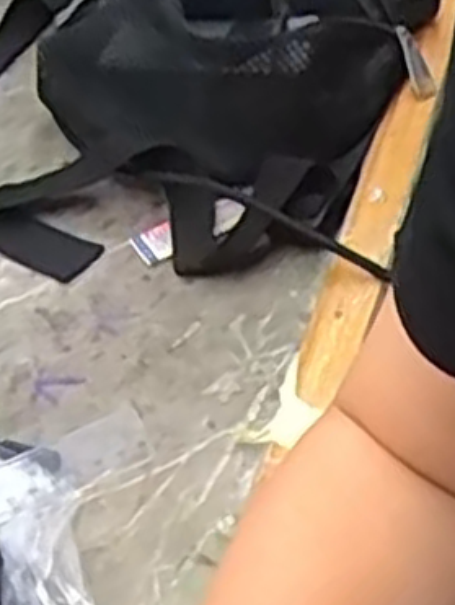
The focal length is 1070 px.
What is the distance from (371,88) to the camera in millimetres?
609

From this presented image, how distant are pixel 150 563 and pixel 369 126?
0.293 metres

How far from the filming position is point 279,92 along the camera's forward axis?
59.5 centimetres

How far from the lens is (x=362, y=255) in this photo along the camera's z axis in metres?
0.527

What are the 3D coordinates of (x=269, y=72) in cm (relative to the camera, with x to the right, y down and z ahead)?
(2.3, -12.3, 59.1)

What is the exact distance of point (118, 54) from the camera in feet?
2.143

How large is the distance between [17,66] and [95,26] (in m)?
0.110

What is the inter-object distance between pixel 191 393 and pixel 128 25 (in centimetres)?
25.6

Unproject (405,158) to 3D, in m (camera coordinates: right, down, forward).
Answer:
(0.094, -0.075, 0.571)

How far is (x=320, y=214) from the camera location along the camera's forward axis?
1.819 ft

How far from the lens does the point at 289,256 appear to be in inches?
22.02

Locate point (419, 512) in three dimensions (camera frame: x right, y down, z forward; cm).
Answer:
(6.4, 7.0, 34.9)

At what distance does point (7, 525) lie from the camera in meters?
0.450

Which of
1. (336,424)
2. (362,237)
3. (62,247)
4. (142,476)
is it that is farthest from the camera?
(62,247)

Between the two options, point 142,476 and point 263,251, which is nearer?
point 142,476

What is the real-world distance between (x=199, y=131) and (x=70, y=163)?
3.52 inches

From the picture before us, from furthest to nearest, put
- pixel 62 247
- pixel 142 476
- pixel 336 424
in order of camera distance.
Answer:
1. pixel 62 247
2. pixel 142 476
3. pixel 336 424

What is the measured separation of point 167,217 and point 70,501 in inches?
7.95

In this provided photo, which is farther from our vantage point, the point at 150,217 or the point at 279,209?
the point at 150,217

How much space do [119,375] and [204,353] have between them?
4.3 centimetres

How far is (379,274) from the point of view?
508 mm

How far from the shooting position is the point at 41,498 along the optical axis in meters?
0.461

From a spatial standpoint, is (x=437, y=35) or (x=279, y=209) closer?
(x=279, y=209)
